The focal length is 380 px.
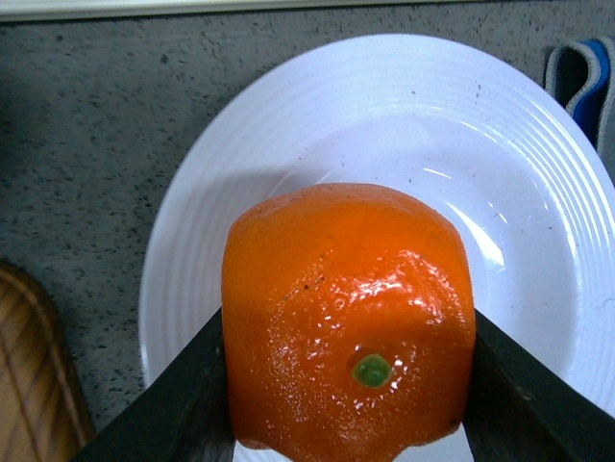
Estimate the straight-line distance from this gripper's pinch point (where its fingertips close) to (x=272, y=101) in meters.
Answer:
0.084

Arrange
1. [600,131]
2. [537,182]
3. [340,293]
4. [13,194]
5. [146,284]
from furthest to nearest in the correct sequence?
[600,131]
[537,182]
[13,194]
[146,284]
[340,293]

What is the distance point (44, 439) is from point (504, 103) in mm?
228

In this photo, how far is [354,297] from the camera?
0.073 metres

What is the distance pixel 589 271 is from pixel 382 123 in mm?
124

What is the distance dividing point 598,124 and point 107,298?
10.32 inches

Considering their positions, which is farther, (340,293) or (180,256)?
(180,256)

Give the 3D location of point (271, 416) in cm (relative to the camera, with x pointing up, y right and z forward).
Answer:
(-3.5, -0.7, 7.4)

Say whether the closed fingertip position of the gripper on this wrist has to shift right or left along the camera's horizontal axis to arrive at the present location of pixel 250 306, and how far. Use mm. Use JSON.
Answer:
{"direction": "left", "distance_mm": 21}

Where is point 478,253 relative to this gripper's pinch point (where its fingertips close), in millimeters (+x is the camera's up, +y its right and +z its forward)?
(10, 74, 87)

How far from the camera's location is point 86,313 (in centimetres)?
15.2

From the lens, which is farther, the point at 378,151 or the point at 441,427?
the point at 378,151

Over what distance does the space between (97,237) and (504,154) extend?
182 millimetres

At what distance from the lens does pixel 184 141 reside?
0.168 metres

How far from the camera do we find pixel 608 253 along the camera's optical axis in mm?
182

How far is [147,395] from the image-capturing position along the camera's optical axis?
0.065 metres

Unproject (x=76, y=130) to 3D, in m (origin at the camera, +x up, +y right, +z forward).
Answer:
(0.043, -0.094, 0.155)

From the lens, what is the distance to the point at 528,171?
0.584ft

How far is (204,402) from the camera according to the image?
6.5cm

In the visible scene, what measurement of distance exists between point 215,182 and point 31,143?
0.259ft

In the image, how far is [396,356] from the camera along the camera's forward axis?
2.93 inches

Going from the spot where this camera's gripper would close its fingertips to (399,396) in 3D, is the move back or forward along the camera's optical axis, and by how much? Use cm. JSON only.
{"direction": "back", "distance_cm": 2.7}

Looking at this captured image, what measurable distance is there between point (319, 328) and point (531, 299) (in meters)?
0.160

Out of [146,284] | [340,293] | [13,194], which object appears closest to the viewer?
[340,293]

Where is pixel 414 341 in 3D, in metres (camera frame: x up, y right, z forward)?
(-0.020, 0.021, 0.075)

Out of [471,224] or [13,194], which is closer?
[13,194]

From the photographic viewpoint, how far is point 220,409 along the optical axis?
74mm
